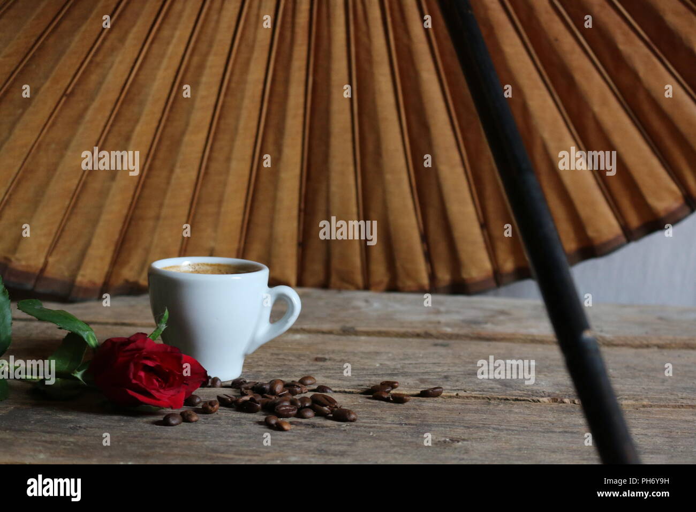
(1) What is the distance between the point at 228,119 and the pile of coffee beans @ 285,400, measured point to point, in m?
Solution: 0.308 m
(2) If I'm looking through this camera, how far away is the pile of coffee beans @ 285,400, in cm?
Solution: 47.0 cm
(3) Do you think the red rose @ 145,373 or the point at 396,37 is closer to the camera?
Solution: The red rose @ 145,373
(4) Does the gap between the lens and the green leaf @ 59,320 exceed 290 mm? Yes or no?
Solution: Yes
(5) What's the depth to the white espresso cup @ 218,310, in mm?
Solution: 497 mm
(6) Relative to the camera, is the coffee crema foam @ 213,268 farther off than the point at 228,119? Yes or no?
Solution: No
